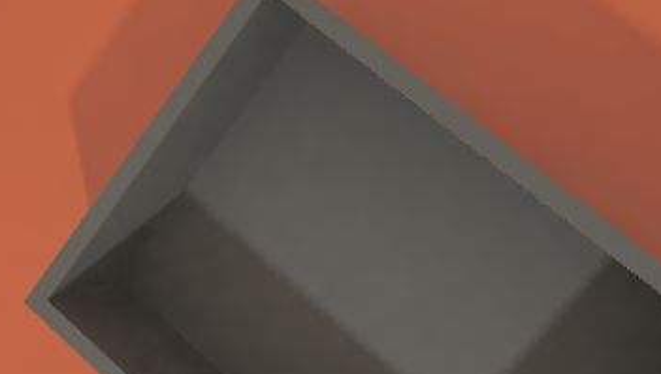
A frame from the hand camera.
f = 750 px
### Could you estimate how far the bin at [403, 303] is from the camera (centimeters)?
25.6cm

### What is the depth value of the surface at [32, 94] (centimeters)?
28.9cm

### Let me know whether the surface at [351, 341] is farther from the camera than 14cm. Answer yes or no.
Yes

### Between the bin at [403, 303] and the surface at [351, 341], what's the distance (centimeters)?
2.3cm

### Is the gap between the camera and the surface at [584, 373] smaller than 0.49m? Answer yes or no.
Yes

